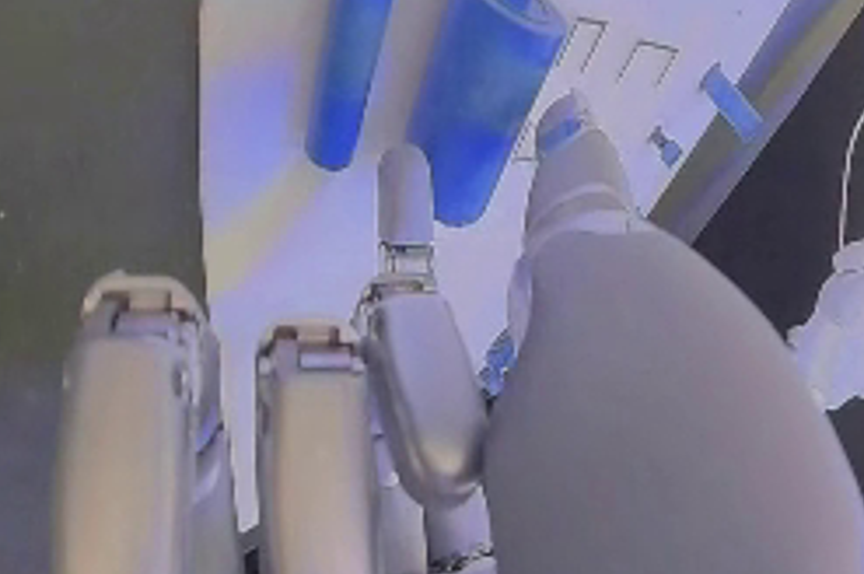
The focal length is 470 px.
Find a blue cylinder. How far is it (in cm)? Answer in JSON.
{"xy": [498, 43], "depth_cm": 11.3}
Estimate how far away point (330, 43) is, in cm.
10.0
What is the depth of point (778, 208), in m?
0.678
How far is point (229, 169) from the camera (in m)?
0.115
